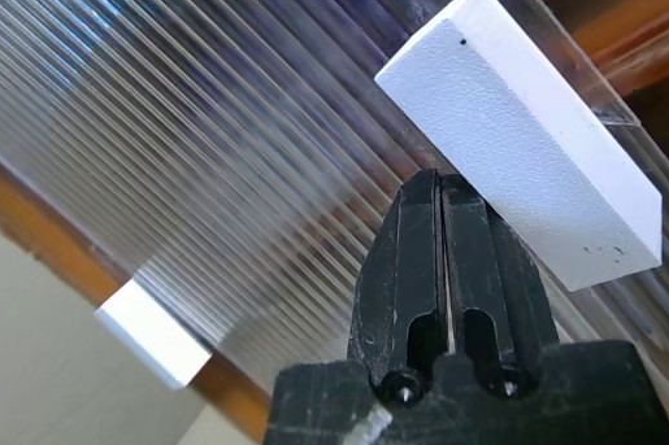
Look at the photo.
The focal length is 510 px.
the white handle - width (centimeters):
2.5
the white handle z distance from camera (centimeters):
8.4
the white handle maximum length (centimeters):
5.7
